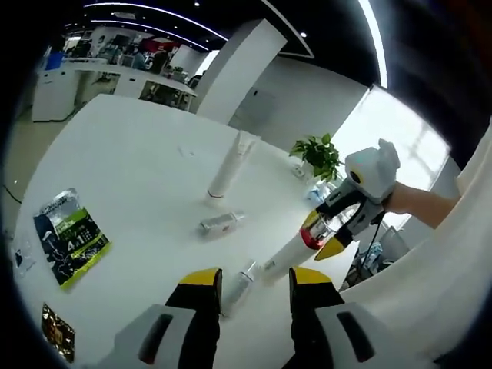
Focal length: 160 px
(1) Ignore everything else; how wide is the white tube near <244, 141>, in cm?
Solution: ~4.0 cm
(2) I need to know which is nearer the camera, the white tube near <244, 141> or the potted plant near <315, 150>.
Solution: The white tube
